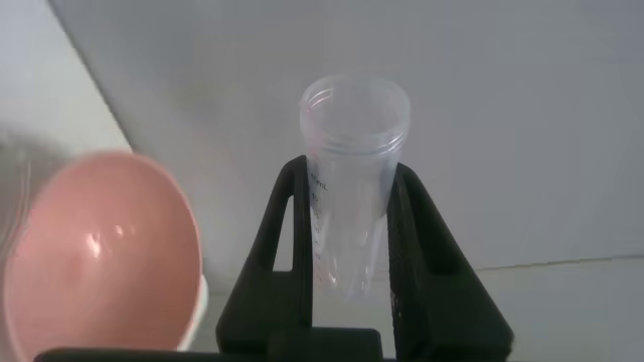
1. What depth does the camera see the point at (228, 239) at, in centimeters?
Depth: 37.7 cm.
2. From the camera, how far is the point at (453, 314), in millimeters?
Roughly 69 mm from the viewpoint.
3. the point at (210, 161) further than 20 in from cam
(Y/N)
N
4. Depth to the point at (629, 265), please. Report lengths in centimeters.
It's roughly 35.3 cm from the lens.
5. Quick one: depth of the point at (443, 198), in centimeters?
32.4 cm or so.
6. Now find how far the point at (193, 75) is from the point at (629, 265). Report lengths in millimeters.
That's roughly 486 mm.
